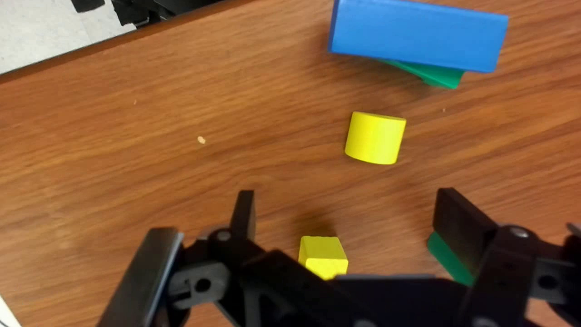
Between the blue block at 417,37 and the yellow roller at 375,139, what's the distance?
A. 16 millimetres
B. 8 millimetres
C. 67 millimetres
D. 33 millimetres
C
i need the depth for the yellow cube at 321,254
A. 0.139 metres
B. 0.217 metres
B
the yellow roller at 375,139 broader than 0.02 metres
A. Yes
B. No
A
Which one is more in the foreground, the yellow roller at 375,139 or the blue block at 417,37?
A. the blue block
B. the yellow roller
A
